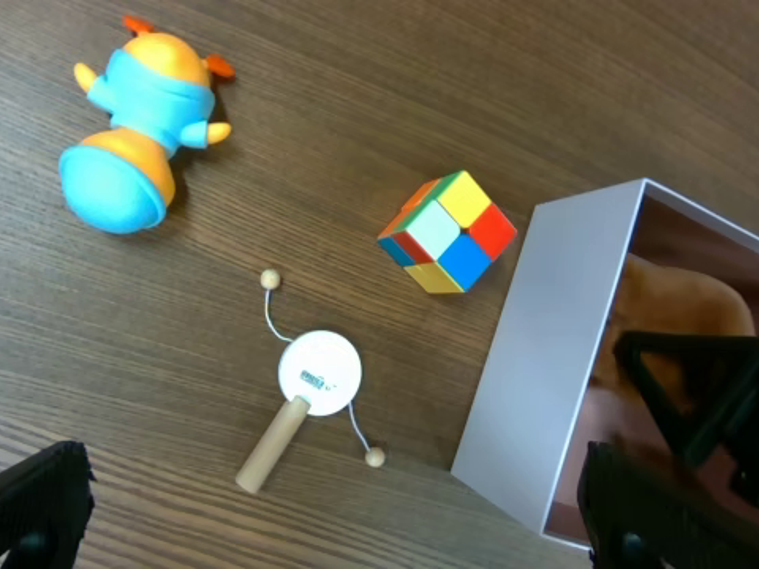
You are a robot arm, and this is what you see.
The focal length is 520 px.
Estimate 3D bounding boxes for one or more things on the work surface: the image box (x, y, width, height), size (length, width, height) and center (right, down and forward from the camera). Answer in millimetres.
1. blue and orange toy: [59, 16, 175, 218]; [103, 73, 51]; [-119, -76, 257] mm
2. colorful puzzle cube: [378, 171, 139, 123]; [55, 55, 52]; [33, -29, 310] mm

